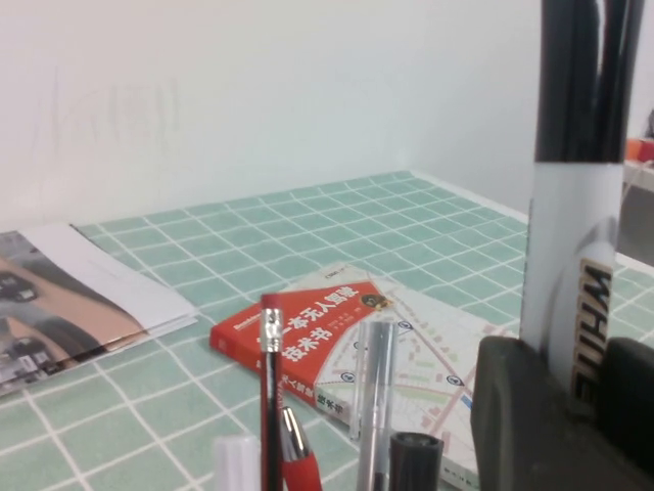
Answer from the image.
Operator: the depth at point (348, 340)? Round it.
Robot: I'd estimate 47 cm.
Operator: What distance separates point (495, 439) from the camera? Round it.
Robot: 10 cm.
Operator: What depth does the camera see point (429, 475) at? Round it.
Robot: Approximately 19 cm.
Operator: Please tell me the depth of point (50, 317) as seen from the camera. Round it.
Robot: Somewhere near 47 cm.
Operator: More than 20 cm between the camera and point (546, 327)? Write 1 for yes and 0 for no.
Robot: 0
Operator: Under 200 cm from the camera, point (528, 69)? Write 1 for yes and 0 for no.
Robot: 1
